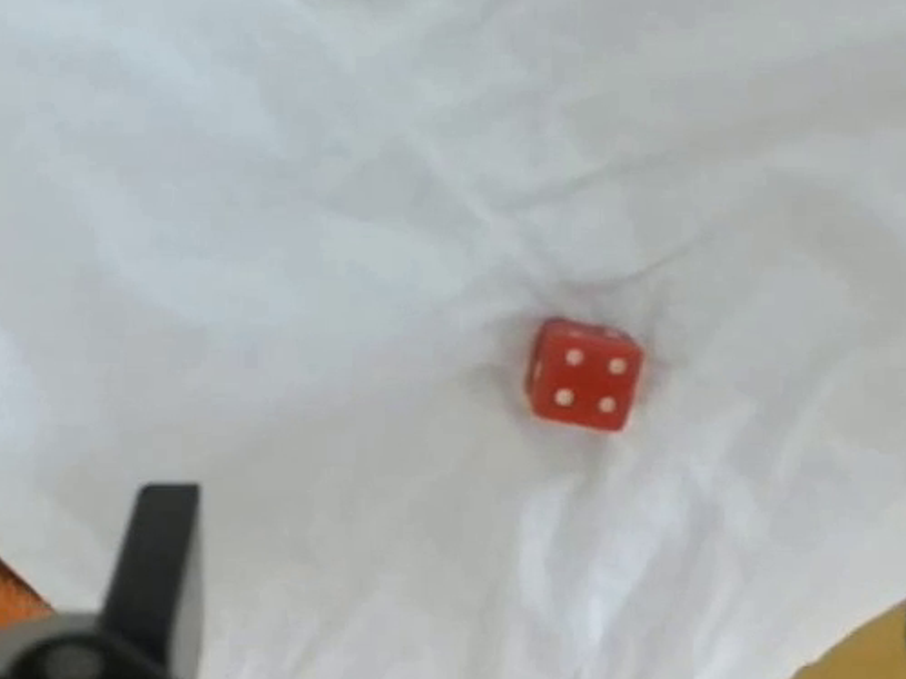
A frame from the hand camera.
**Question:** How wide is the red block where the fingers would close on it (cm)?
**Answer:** 1.8

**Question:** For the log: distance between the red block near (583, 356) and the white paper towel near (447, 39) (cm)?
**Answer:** 5.7

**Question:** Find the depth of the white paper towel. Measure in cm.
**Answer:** 21.8

